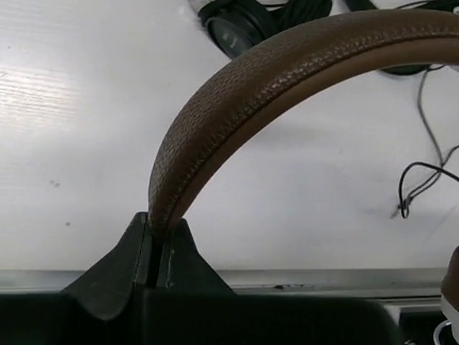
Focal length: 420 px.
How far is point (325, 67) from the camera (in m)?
0.105
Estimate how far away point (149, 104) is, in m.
0.406
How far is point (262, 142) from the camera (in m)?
0.443
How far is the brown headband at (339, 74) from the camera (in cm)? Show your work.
Real size ≈ 9.2 cm
Edge pixels: (153, 169), (456, 15)
Apparent size = √((456 − 153)² + (169 − 15)²) = 340 px
Depth = focal length × real size / apparent size = 420 × 9.2 / 340 = 11.4 cm
